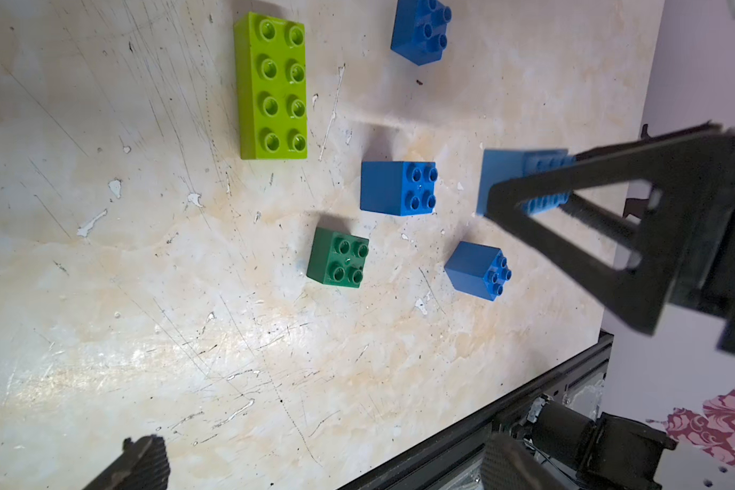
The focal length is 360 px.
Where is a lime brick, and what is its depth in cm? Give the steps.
Pixel: (268, 39)
Opposite edges: (237, 86), (305, 84)
Apparent span = sqrt((305 - 237)^2 + (86 - 84)^2) = 68 px
Real span ≈ 3.5 cm
Distance from the camera = focal length * real span / apparent span = 360 * 3.5 / 68 = 18.5 cm
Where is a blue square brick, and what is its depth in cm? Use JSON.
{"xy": [477, 269], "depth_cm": 30.2}
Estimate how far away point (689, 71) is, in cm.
56.3
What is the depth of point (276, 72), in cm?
17.5
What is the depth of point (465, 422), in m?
0.40
